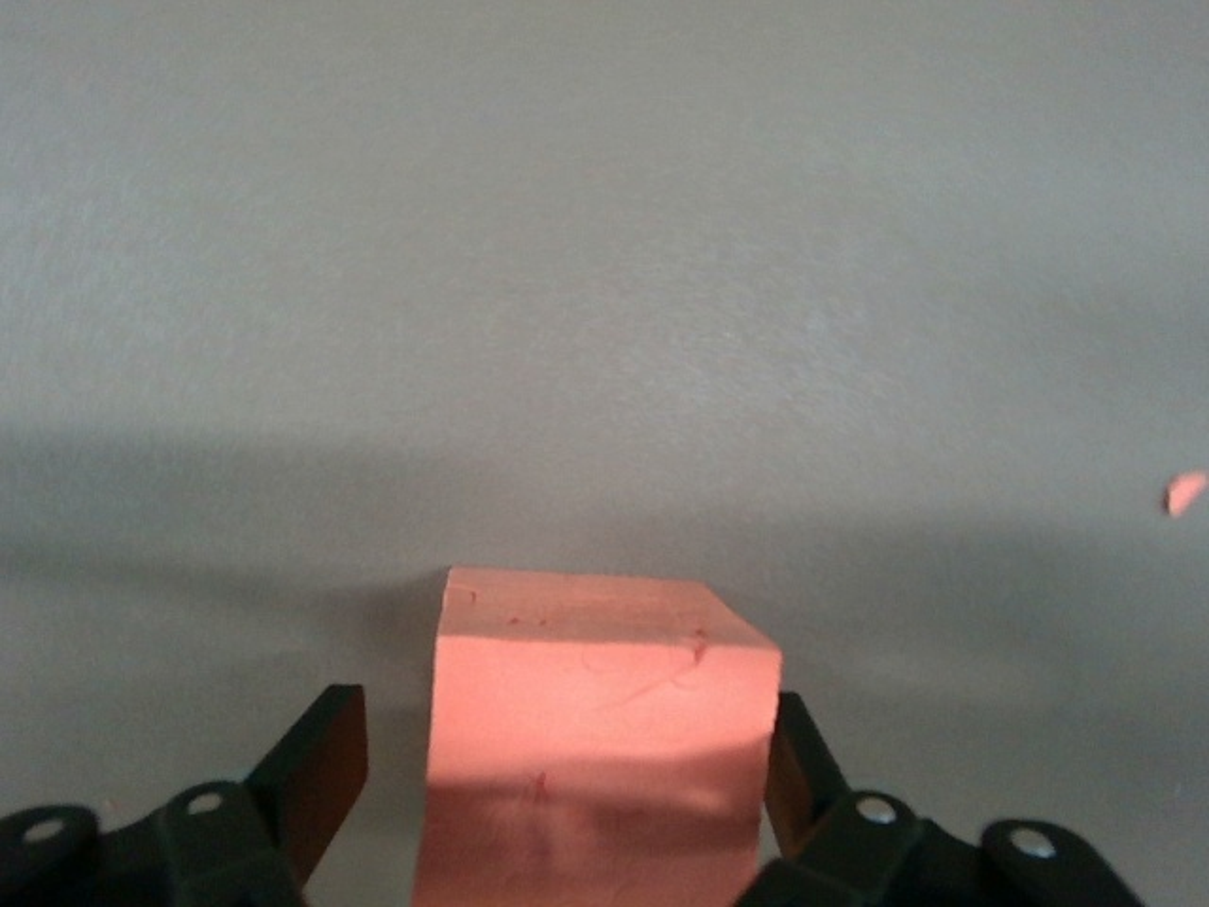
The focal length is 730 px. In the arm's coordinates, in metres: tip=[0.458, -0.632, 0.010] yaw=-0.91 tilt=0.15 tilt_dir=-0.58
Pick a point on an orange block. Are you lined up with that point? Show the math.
Orange block: at (595, 726)
Spot straight below the gripper: (564, 738)
Offset right in the image ≈ 0.003 m
Offset up in the image ≈ 0.020 m
Image right, in the arm's axes = (cos(yaw), sin(yaw)) = (cos(-0.91), sin(-0.91)) = (0.614, -0.790)
Image up, in the arm's axes = (-sin(yaw), cos(yaw)) = (0.790, 0.614)
Move = offset right · image right + offset up · image up = 0.003 · (0.614, -0.790) + 0.020 · (0.790, 0.614) = (0.018, 0.010) m
Goal = tip + move = (0.458, -0.632) + (0.018, 0.010) = (0.476, -0.622) m
Distance to move = √(0.018² + 0.010²) = 0.021 m
Lined up (within 0.02 m)? 0.021 ≥ 0.02, so no
